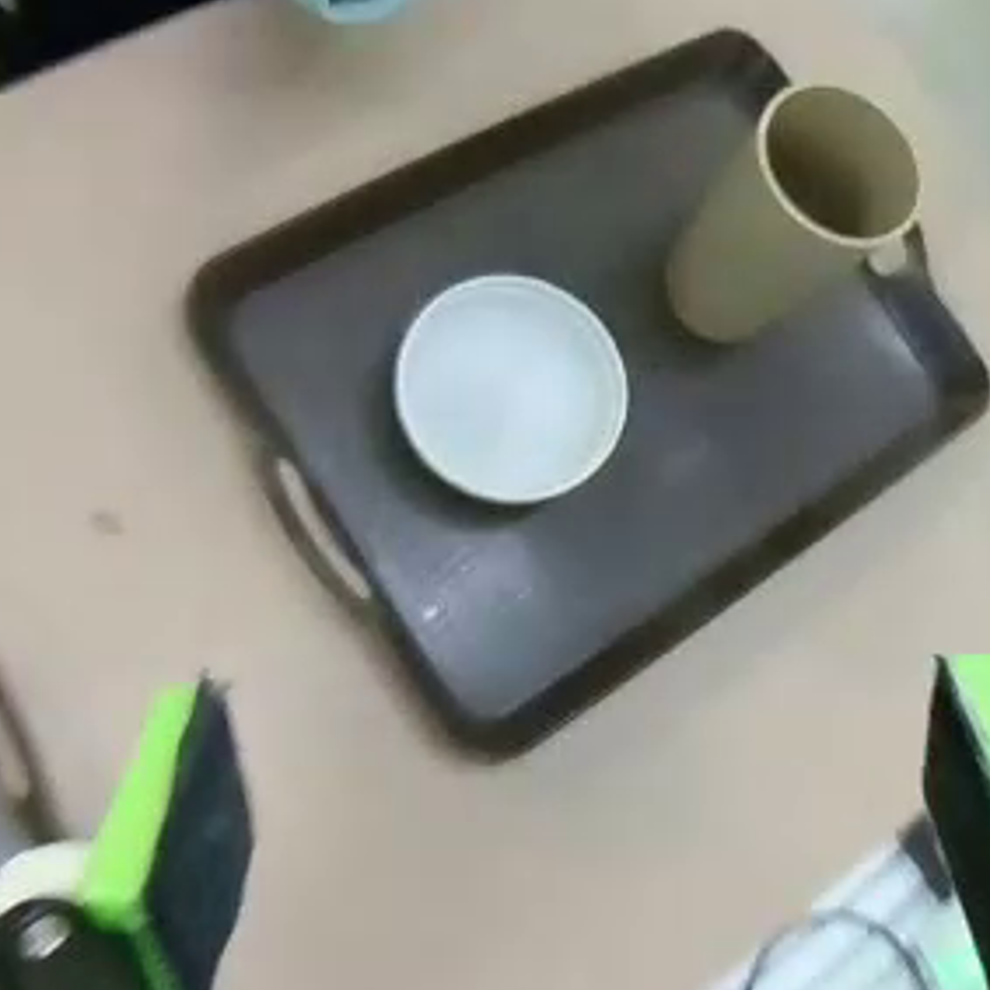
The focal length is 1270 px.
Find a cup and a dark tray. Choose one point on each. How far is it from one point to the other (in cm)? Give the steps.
Cup: pixel (844, 187), depth ≈ 64.3 cm
Dark tray: pixel (515, 613), depth ≈ 62.1 cm
Offset across the image ≈ 27.2 cm
Depth offset = 64.3 - 62.1 = 2.2 cm
Distance = √(offset across the image² + depth offset²) = √(27.2² + 2.2²) = 27.3 cm
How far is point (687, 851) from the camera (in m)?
0.612
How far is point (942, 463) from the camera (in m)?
0.744
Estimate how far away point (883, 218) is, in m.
0.613
